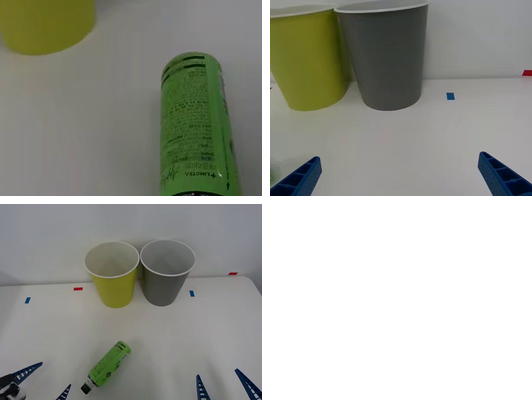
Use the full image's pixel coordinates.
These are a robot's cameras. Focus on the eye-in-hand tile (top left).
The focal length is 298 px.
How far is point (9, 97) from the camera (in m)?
0.412
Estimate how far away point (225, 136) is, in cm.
24.4
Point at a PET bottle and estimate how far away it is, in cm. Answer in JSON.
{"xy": [199, 135], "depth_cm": 24.4}
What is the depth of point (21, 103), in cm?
39.9
